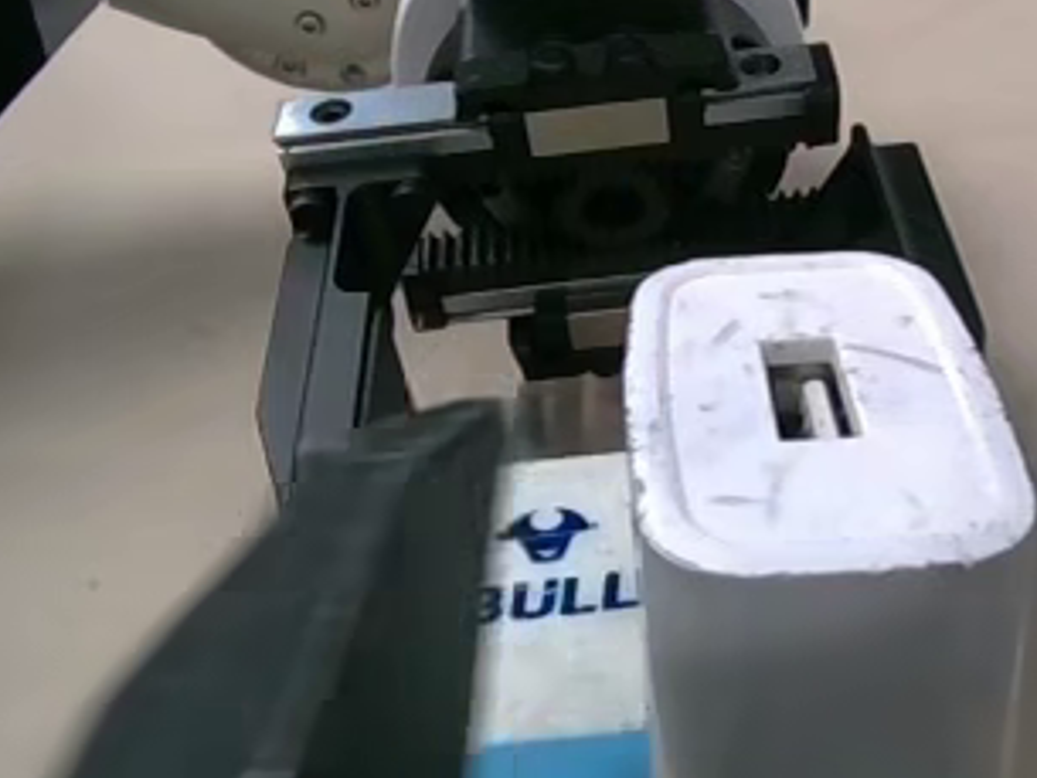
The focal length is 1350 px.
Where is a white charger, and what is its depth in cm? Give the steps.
Location: (834, 490)
Opposite edges: (649, 677), (1019, 654)
Span in the image = sqrt((1019 - 649)**2 + (677 - 654)**2) = 371 px
True span ~ 2.3 cm
Depth = focal length * true span / span in the image = 1350 * 2.3 / 371 = 8.4 cm
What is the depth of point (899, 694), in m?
0.08
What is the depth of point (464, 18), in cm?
18.1
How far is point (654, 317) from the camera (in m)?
0.10
